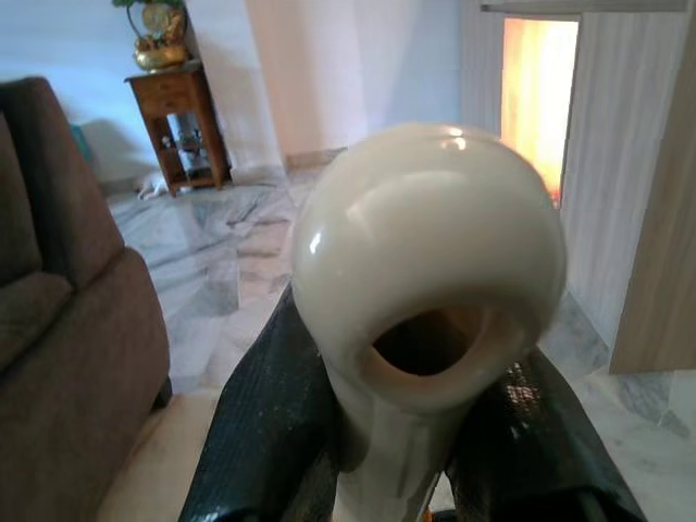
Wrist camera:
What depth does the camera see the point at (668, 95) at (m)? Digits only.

0.763

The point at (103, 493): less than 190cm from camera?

yes

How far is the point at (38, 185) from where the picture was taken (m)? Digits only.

0.788

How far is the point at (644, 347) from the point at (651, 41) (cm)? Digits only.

64.0

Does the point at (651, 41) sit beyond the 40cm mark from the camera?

yes

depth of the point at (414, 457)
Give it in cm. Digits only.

6.7

